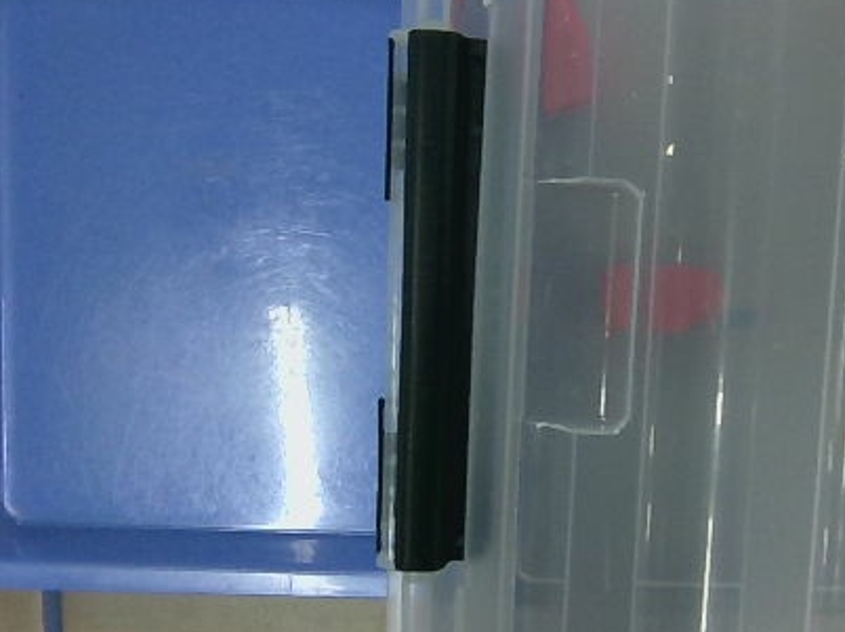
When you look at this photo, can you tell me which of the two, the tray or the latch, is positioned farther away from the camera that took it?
the tray

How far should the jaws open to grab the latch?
~27 millimetres

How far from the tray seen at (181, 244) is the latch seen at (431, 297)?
~223 millimetres

